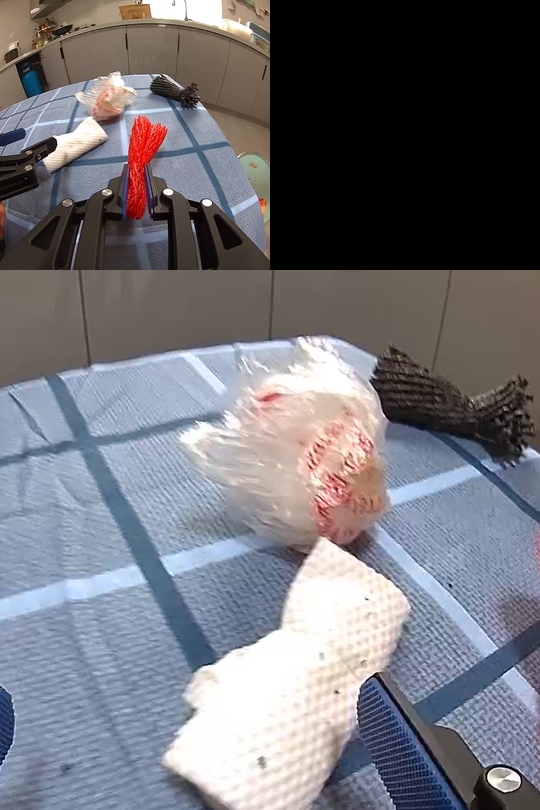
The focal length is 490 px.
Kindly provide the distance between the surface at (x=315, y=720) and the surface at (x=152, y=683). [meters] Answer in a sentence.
The distance of the surface at (x=315, y=720) from the surface at (x=152, y=683) is about 0.058 metres.
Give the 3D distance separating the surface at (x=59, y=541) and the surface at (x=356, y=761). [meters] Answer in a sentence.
The Euclidean distance from the surface at (x=59, y=541) to the surface at (x=356, y=761) measures 0.150 metres.
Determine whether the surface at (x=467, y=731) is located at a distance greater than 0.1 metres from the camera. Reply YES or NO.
YES
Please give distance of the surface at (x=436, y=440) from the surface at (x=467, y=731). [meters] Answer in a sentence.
The straight-line distance between the surface at (x=436, y=440) and the surface at (x=467, y=731) is 0.199 metres.
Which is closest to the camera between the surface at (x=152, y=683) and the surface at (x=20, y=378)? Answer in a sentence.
In the depth comparison of the surface at (x=152, y=683) and the surface at (x=20, y=378), the closer one is the surface at (x=152, y=683).
